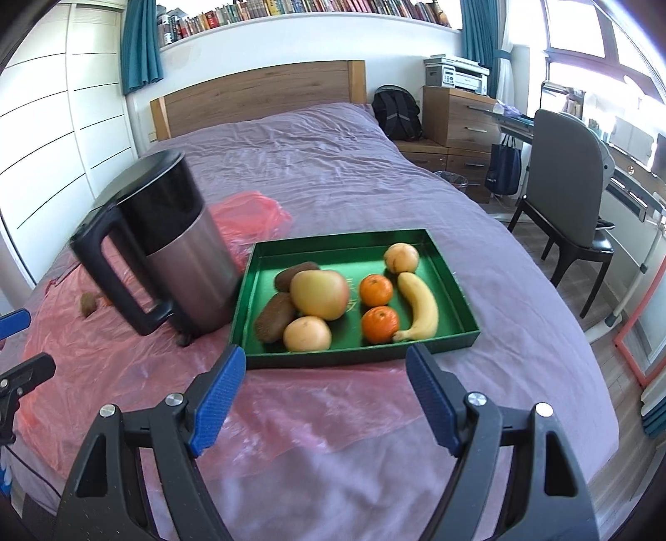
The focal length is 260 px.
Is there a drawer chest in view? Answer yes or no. yes
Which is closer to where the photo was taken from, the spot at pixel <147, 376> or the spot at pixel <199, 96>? the spot at pixel <147, 376>
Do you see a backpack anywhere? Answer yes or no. yes
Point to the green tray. <445, 299>
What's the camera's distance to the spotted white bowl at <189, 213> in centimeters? I can't find the spotted white bowl in this picture.
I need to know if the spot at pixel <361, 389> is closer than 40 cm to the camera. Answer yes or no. yes
